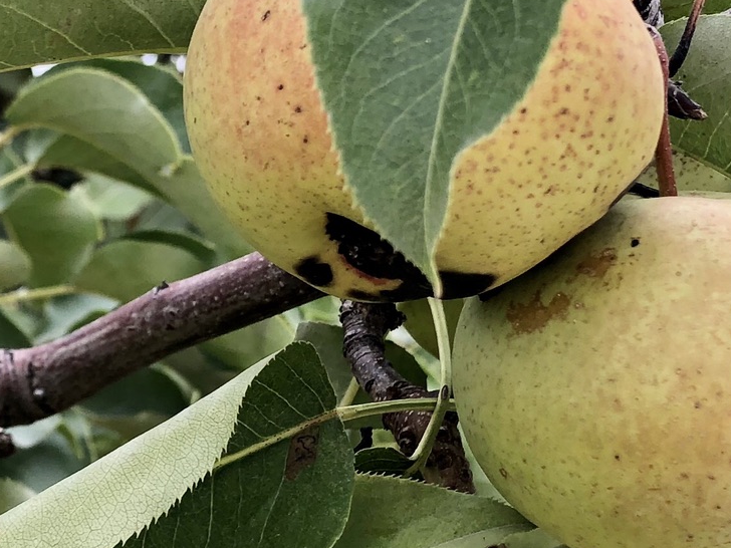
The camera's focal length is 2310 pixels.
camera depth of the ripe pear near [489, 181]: 12.3 inches
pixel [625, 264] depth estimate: 13.1 inches
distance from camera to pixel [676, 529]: 13.0 inches
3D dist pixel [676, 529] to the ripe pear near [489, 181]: 2.4 inches
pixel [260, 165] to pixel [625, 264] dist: 2.2 inches
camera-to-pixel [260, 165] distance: 12.8 inches
